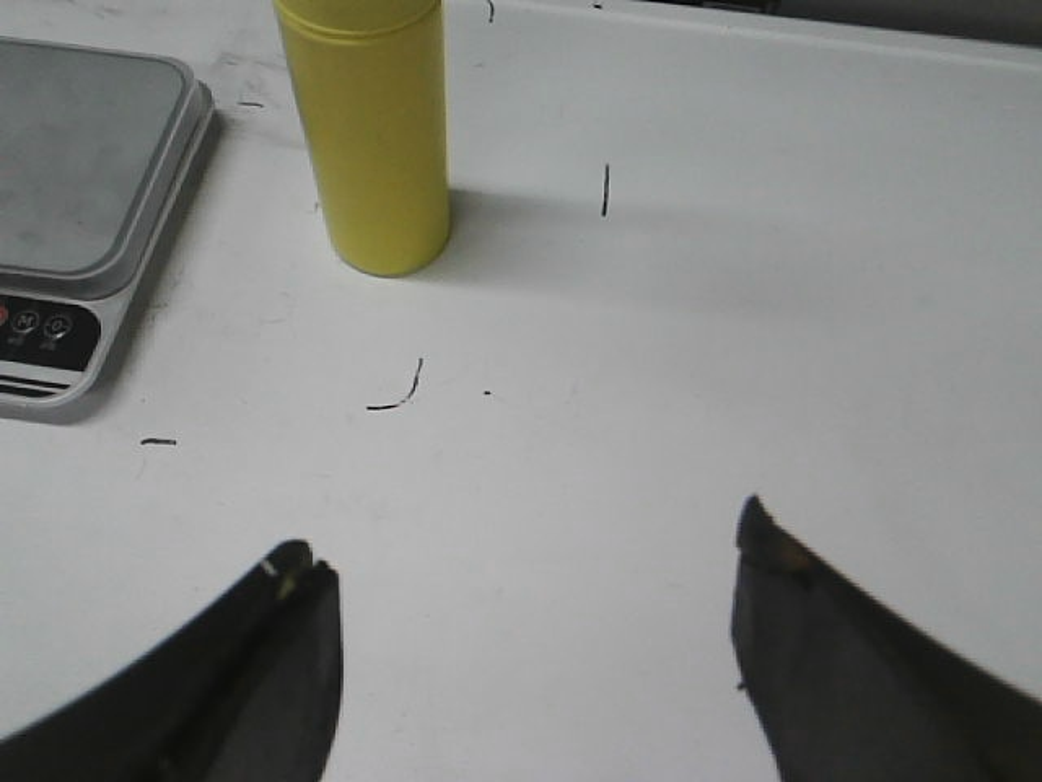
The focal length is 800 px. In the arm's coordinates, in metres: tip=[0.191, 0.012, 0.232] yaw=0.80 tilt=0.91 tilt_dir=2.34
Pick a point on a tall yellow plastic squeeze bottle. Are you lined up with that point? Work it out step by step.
Tall yellow plastic squeeze bottle: pixel (367, 57)
Spot straight below the gripper: (515, 766)
Gap right in the picture ≈ -0.055 m
Gap up in the picture ≈ 0.221 m
Picture right, in the arm's axes = (cos(yaw), sin(yaw)) = (cos(0.80), sin(0.80)) = (0.697, 0.717)
Picture up, in the arm's axes = (-sin(yaw), cos(yaw)) = (-0.717, 0.697)
Move = gap right · picture right + gap up · picture up = -0.055 · (0.697, 0.717) + 0.221 · (-0.717, 0.697) = (-0.197, 0.115) m
Target = tip + move = (0.191, 0.012) + (-0.197, 0.115) = (-0.006, 0.127) m
Length of the move = √((-0.197)² + 0.115²) = 0.228 m
Lined up (within 0.02 m)? 0.228 ≥ 0.02, so no
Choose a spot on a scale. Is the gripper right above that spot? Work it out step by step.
Scale: pixel (103, 129)
Spot straight below the gripper: (515, 766)
Gap right in the picture ≈ -0.202 m
Gap up in the picture ≈ 0.280 m
Picture right, in the arm's axes = (cos(yaw), sin(yaw)) = (cos(0.80), sin(0.80)) = (0.697, 0.717)
Picture up, in the arm's axes = (-sin(yaw), cos(yaw)) = (-0.717, 0.697)
Move = gap right · picture right + gap up · picture up = -0.202 · (0.697, 0.717) + 0.280 · (-0.717, 0.697) = (-0.342, 0.050) m
Target = tip + move = (0.191, 0.012) + (-0.342, 0.050) = (-0.151, 0.062) m
Length of the move = √((-0.342)² + 0.050²) = 0.346 m
Lined up (within 0.02 m)? 0.346 ≥ 0.02, so no
